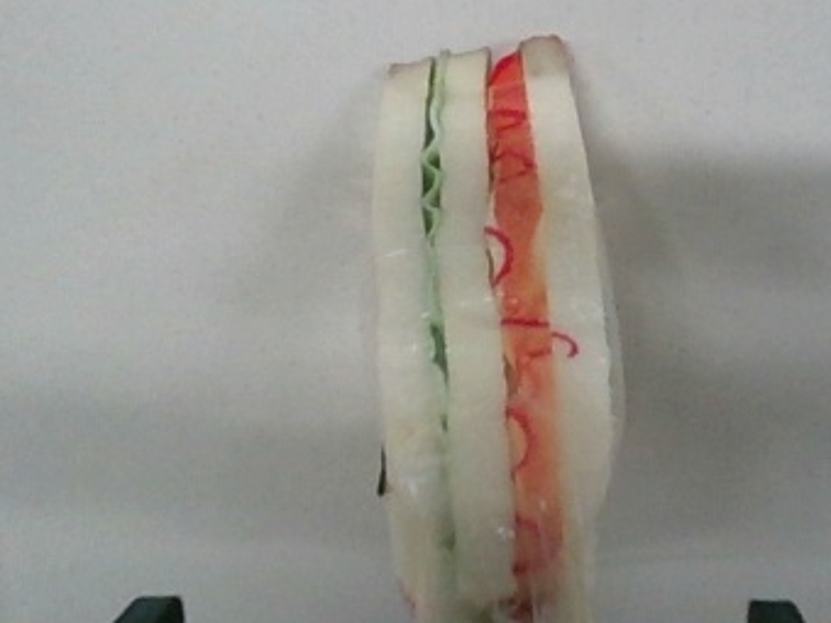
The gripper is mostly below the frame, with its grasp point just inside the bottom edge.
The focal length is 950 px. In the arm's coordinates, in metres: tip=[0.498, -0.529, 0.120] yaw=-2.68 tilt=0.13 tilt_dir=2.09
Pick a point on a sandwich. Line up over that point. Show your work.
Sandwich: at (490, 440)
Spot straight below the gripper: (481, 535)
Offset right in the image: about 0.002 m
Offset up in the image: about 0.018 m
Image right, in the arm's axes = (cos(yaw), sin(yaw)) = (cos(-2.68), sin(-2.68)) = (-0.895, -0.445)
Image up, in the arm's axes = (-sin(yaw), cos(yaw)) = (0.445, -0.895)
Move = offset right * image right + offset up * image up = 0.002 * (-0.895, -0.445) + 0.018 * (0.445, -0.895) = (0.006, -0.017) m
New position = tip + move = (0.498, -0.529) + (0.006, -0.017) = (0.504, -0.546) m
Distance to move = sqrt(0.006^2 + (-0.017)^2) = 0.018 m
Lined up before the move (within 0.02 m)? 0.018 < 0.02, so yes
